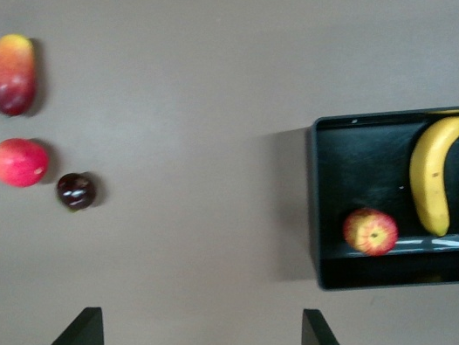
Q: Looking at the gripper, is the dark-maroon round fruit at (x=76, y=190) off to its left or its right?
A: left
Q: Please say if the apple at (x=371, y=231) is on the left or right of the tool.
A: right
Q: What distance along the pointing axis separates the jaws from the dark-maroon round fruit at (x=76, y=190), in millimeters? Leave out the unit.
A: 368
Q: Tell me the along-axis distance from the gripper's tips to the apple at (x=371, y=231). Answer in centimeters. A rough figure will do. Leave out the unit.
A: 33
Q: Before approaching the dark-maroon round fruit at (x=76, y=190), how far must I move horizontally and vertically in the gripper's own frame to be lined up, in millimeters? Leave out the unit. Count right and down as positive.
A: -221, -42
